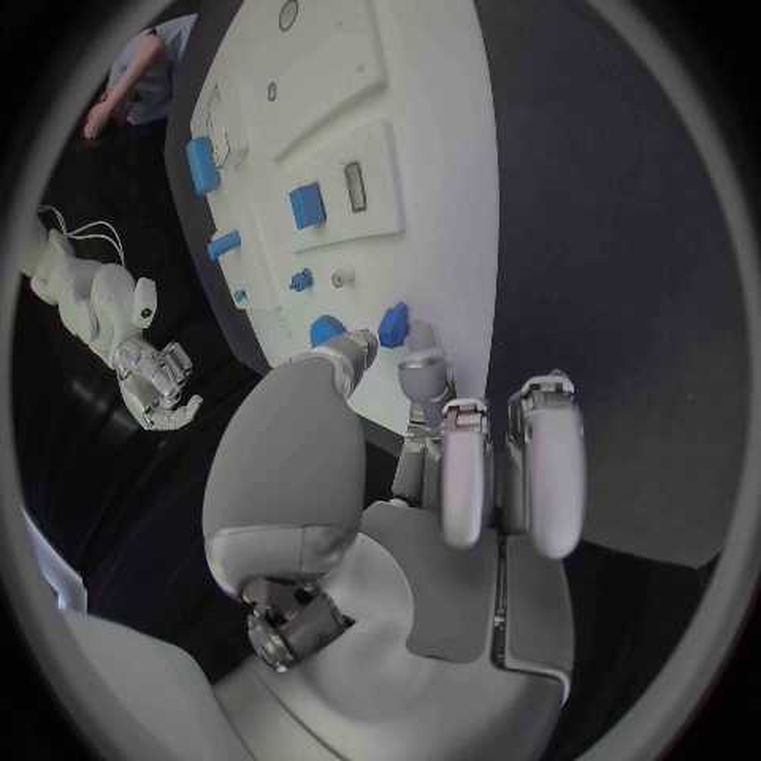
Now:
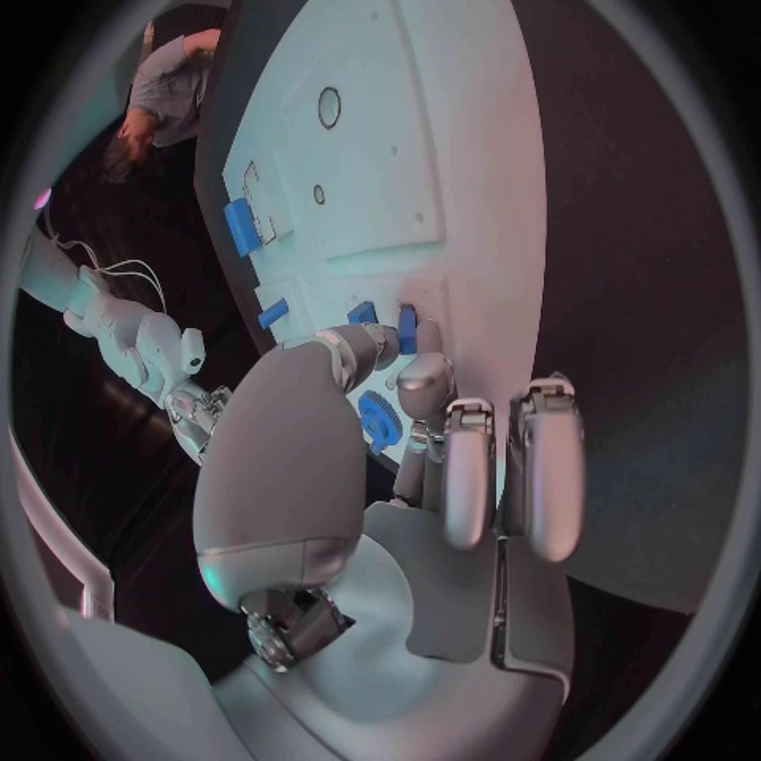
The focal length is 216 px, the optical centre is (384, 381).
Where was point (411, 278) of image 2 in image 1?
[355, 136]
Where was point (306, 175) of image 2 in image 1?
[262, 79]
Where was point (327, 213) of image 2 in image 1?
[277, 106]
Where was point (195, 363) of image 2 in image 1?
[146, 315]
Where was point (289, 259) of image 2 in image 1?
[243, 182]
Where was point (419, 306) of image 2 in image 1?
[364, 165]
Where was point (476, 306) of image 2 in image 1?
[426, 147]
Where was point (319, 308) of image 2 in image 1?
[269, 227]
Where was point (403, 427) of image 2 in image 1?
hidden
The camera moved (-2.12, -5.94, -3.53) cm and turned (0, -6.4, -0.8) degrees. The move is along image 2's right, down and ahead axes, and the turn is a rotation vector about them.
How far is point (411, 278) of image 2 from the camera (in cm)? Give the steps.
In image 1: (355, 136)
Lens distortion: too large to triangulate
Estimated depth ~ 12.7 cm
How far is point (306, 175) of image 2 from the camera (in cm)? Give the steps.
In image 1: (262, 79)
Lens distortion: too large to triangulate
Estimated depth ~ 12.9 cm
